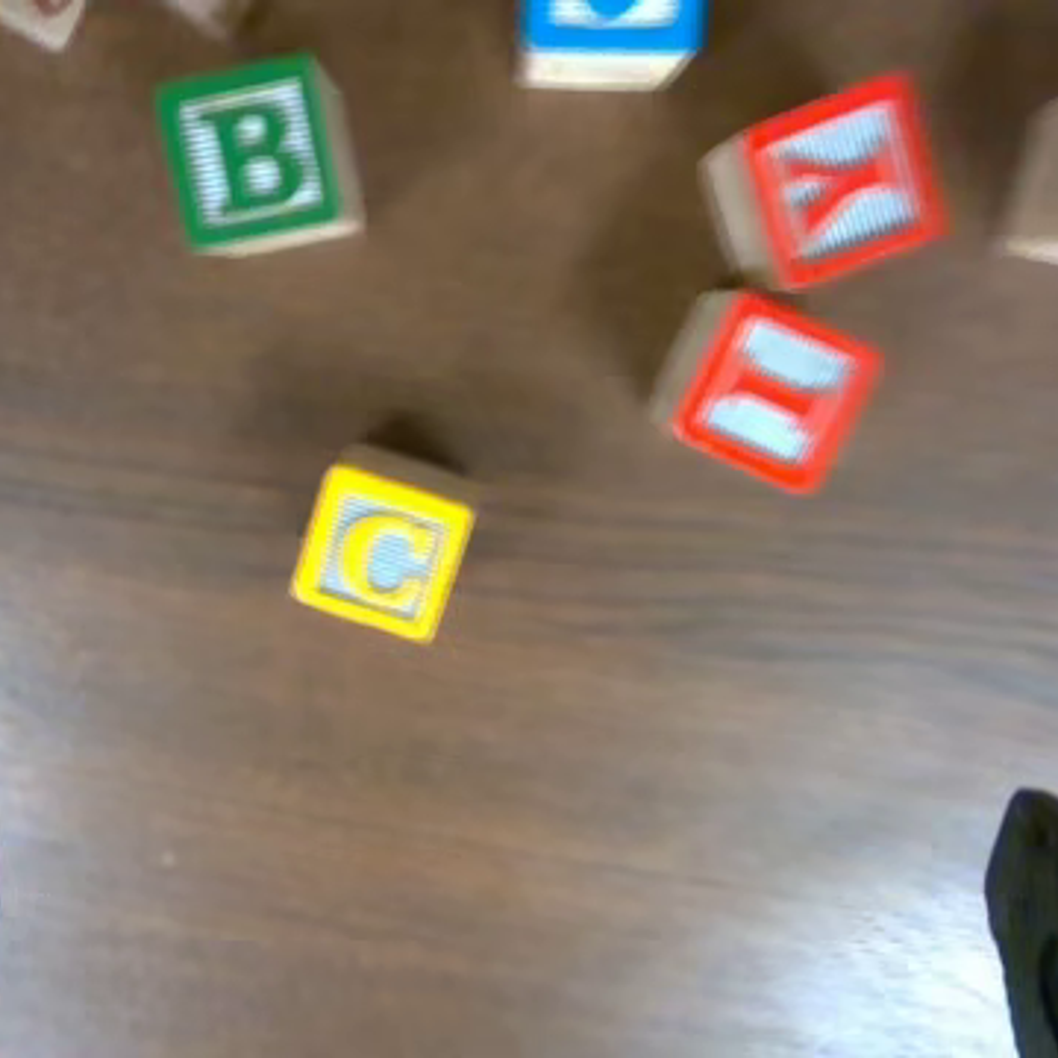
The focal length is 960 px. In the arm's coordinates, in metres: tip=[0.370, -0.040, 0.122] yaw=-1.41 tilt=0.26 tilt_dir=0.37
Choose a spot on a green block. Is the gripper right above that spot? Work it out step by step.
Green block: at (257, 136)
Spot straight below the gripper: (488, 561)
Offset right in the image ≈ -0.042 m
Offset up in the image ≈ 0.088 m
Image right, in the arm's axes = (cos(yaw), sin(yaw)) = (cos(-1.41), sin(-1.41)) = (0.160, -0.987)
Image up, in the arm's axes = (-sin(yaw), cos(yaw)) = (0.987, 0.160)
Move = offset right × image right + offset up × image up = -0.042 × (0.160, -0.987) + 0.088 × (0.987, 0.160) = (0.080, 0.056) m
Target = tip + move = (0.370, -0.040) + (0.080, 0.056) = (0.450, 0.016) m
Distance to move = √(0.080² + 0.056²) = 0.098 m
Lined up (within 0.02 m)? 0.098 ≥ 0.02, so no
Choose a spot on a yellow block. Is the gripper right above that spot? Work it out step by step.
Yellow block: at (386, 539)
Spot straight below the gripper: (488, 561)
Offset right in the image ≈ -0.019 m
Offset up in the image ≈ 0.011 m
Image right, in the arm's axes = (cos(yaw), sin(yaw)) = (cos(-1.41), sin(-1.41)) = (0.160, -0.987)
Image up, in the arm's axes = (-sin(yaw), cos(yaw)) = (0.987, 0.160)
Move = offset right × image right + offset up × image up = -0.019 × (0.160, -0.987) + 0.011 × (0.987, 0.160) = (0.008, 0.021) m
Target = tip + move = (0.370, -0.040) + (0.008, 0.021) = (0.378, -0.019) m
Distance to move = √(0.008² + 0.021²) = 0.022 m
Lined up (within 0.02 m)? 0.022 ≥ 0.02, so no
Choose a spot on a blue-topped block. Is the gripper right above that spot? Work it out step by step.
Blue-topped block: at (589, 48)
Spot straight below the gripper: (488, 561)
Offset right in the image ≈ 0.018 m
Offset up in the image ≈ 0.102 m
Image right, in the arm's axes = (cos(yaw), sin(yaw)) = (cos(-1.41), sin(-1.41)) = (0.160, -0.987)
Image up, in the arm's axes = (-sin(yaw), cos(yaw)) = (0.987, 0.160)
Move = offset right × image right + offset up × image up = 0.018 × (0.160, -0.987) + 0.102 × (0.987, 0.160) = (0.104, -0.001) m
Target = tip + move = (0.370, -0.040) + (0.104, -0.001) = (0.474, -0.041) m
Distance to move = √(0.104² + (-0.001)²) = 0.104 m
Lined up (within 0.02 m)? 0.104 ≥ 0.02, so no
